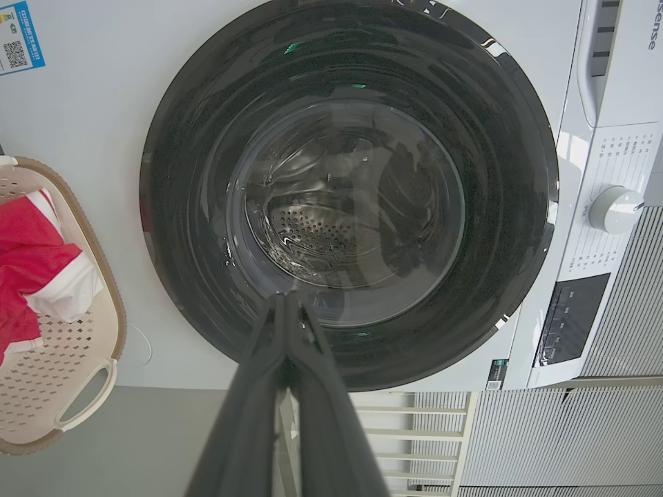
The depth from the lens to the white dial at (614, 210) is 38.4 centimeters.
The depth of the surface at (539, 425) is 154.8 centimeters.
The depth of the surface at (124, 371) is 51.4 centimeters.
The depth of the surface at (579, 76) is 33.0 centimeters.
